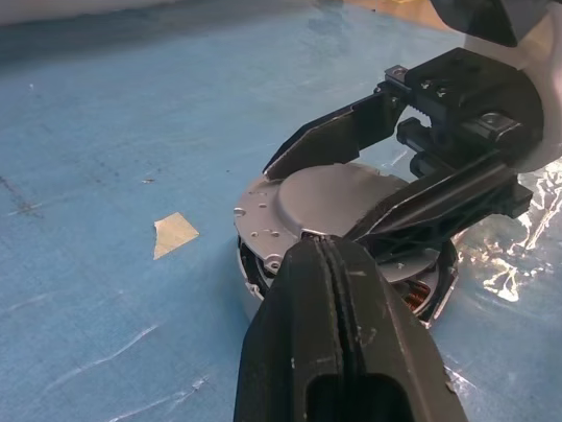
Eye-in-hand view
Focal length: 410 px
Query: hey which is further back, the spot at (x=4, y=395) or the spot at (x=532, y=232)
Result: spot at (x=532, y=232)
Query: In the actual world, the spot at (x=4, y=395) is how far from the motor housing at (x=426, y=299)? Report lengths in meters. Roughly is fine. Number only.
Result: 0.17
Query: Distance of the spot at (x=441, y=139) relative to the spot at (x=254, y=212)? Report lengths in meters. Roughly is fine. Number only.
Result: 0.09
Query: Estimate the camera's range to the spot at (x=263, y=219). Report lengths in meters. Roughly is fine. Number only.
Result: 0.18
Query: Tell me the distance from the viewpoint to the motor housing at (x=426, y=299). Report lengths in meters. Roughly is fine. Number only.
Result: 0.17
Query: Which is further off, the spot at (x=132, y=406) or the spot at (x=441, y=139)?
Result: spot at (x=441, y=139)
Query: Depth reading at the spot at (x=254, y=212)? Report lengths in meters. Roughly is fine. Number only.
Result: 0.18
Query: Give an estimate of the distance between the spot at (x=263, y=219) and the spot at (x=444, y=88). Report lengths in meters. Roughly is fine. Number only.
Result: 0.09
